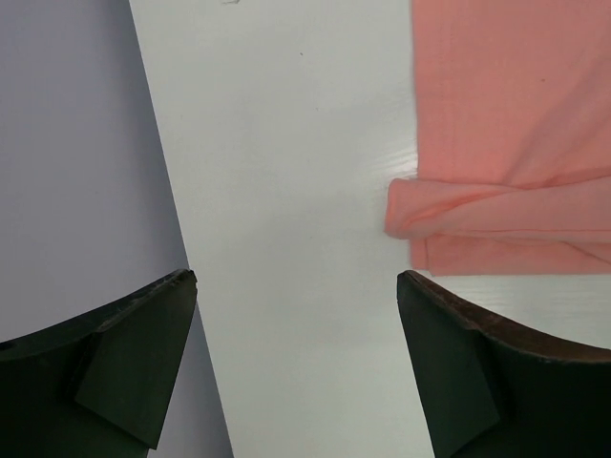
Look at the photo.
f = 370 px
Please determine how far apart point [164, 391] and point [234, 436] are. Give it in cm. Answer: 32.8 centimeters.
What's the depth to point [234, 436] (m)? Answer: 0.400 meters.
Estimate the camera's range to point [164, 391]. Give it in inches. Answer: 4.7 inches.
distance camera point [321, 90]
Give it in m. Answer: 0.288 meters.
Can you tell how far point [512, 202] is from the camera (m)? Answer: 0.212 meters.
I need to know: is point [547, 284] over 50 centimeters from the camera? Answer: No.
